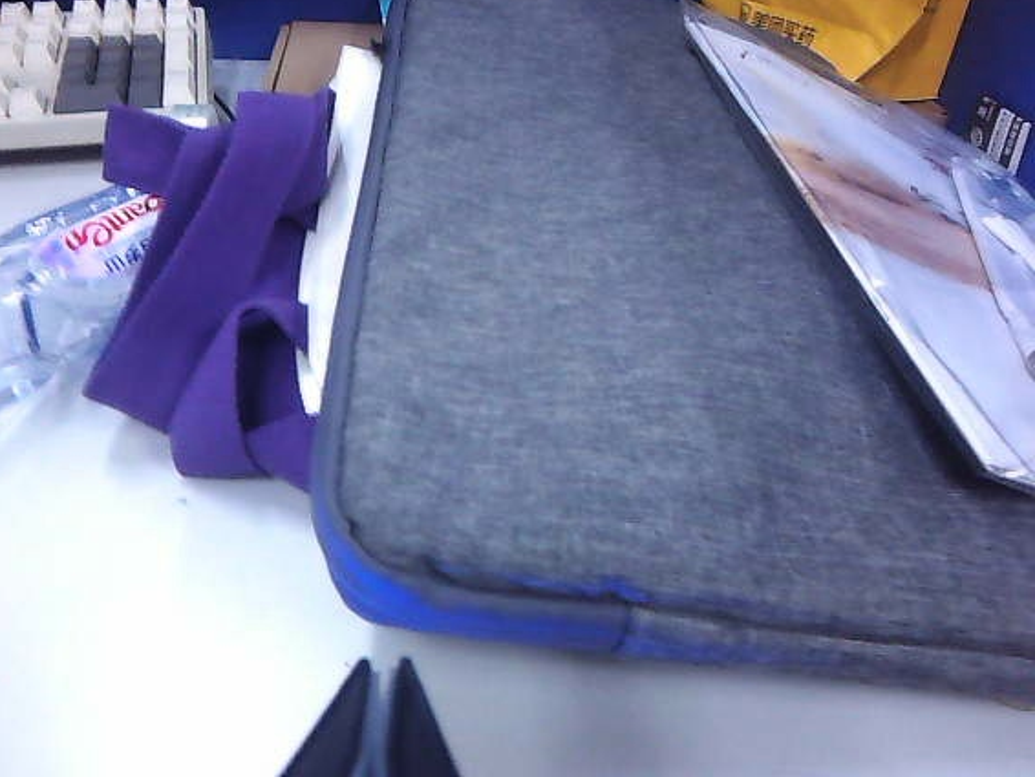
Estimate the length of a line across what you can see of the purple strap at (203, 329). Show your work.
Actual size ~ 13.1 cm
Edges: (195, 473), (216, 128)
Apparent size = sqrt((216 - 195)**2 + (473 - 128)**2) = 346 px
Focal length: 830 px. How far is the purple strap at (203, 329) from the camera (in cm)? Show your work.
Depth = focal length * actual size / apparent size = 830 * 13.1 / 346 = 31.4 cm
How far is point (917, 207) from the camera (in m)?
0.326
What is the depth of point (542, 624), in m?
0.191
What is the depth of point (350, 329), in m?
0.247
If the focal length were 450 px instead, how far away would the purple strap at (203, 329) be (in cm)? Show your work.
Depth = focal length * actual size / apparent size = 450 * 13.1 / 346 = 17.0 cm
